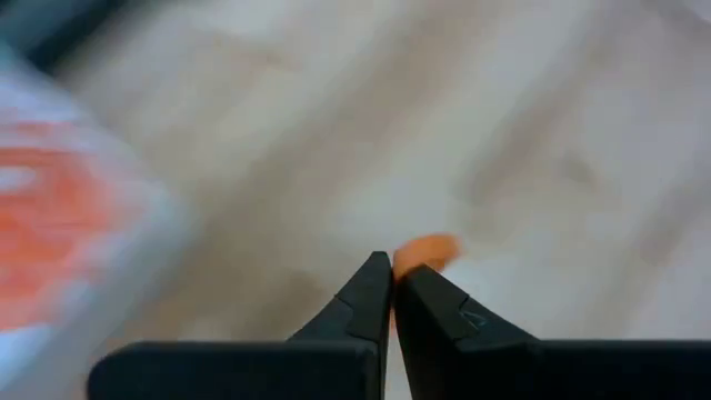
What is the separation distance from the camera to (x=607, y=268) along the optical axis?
0.216 metres

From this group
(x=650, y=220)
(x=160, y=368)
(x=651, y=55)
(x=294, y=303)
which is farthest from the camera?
(x=651, y=55)

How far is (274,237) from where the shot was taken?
0.677 feet

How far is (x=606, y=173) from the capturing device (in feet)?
0.741

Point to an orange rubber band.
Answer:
(423, 252)

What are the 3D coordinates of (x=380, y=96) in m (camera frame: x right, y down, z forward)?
(0.014, -0.067, 0.225)

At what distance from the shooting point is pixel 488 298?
20.8cm

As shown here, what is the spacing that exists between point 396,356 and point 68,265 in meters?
0.188

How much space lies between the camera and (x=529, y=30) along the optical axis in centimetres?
23.9

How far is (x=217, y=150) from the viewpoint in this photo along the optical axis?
0.212 meters

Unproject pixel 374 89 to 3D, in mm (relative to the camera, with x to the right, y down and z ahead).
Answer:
(10, -71, 225)

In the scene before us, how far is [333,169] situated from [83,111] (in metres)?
0.152

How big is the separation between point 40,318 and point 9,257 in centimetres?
3.8

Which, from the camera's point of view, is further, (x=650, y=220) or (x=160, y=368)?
(x=650, y=220)

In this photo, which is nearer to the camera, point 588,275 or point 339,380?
point 339,380

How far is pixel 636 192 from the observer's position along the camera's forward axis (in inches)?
8.86

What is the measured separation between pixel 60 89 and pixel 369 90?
0.185 m

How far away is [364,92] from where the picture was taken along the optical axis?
22.4 centimetres
